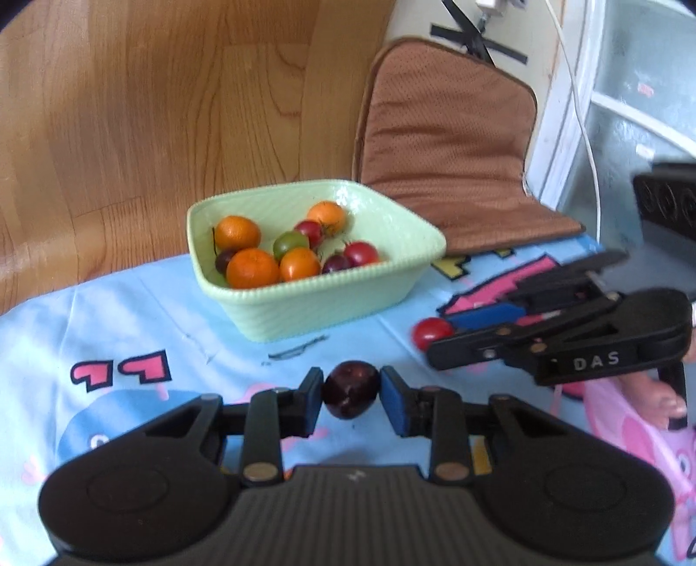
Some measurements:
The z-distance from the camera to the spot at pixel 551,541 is 3 centimetres.
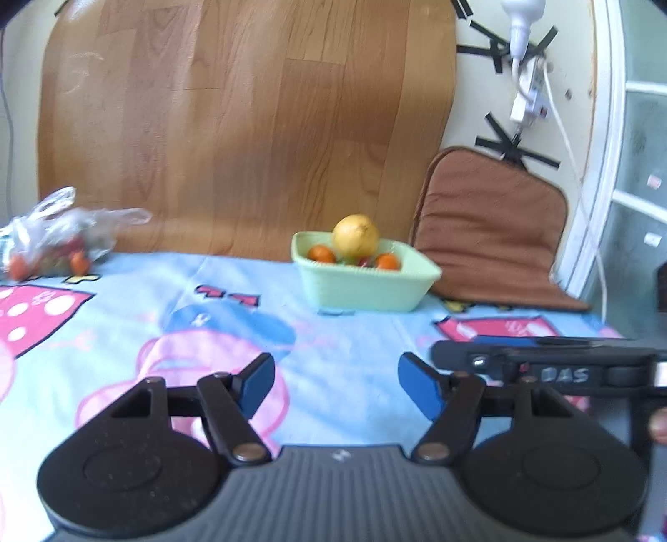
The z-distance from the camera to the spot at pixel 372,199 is 50 centimetres.
